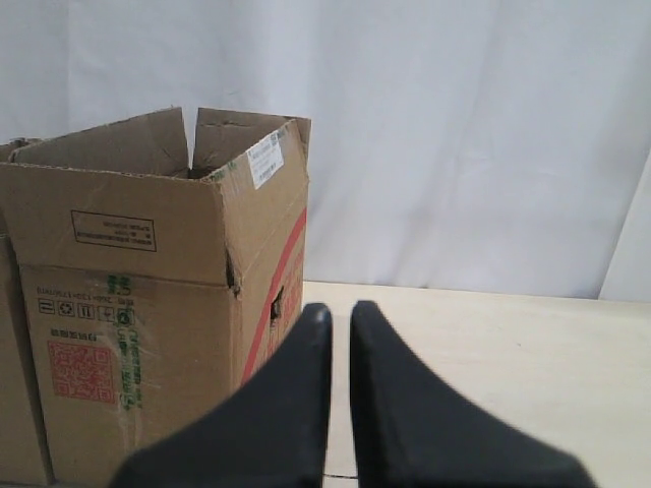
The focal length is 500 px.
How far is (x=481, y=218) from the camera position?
657 millimetres

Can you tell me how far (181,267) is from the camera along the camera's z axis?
257 millimetres

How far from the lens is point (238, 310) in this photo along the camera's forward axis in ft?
0.895

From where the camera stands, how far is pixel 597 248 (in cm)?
67.1

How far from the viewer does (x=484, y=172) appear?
0.632m

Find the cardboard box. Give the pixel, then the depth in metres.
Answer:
[133,305], 0.271 metres

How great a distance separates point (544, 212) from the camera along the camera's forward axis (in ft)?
2.142

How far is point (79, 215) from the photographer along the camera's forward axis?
0.824 ft

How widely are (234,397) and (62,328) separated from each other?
24.9cm

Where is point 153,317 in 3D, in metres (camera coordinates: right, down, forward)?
(-0.093, 0.049, 0.273)

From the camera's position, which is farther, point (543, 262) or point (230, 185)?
point (543, 262)

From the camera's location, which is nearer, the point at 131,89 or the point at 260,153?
the point at 260,153

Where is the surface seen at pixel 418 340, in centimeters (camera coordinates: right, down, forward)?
(10.6, 12.8, 56.9)

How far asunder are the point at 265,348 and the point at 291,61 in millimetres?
358

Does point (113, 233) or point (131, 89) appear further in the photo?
point (131, 89)

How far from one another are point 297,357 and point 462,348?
0.511m

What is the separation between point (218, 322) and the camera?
26.9 cm

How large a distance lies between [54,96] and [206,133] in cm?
23.0
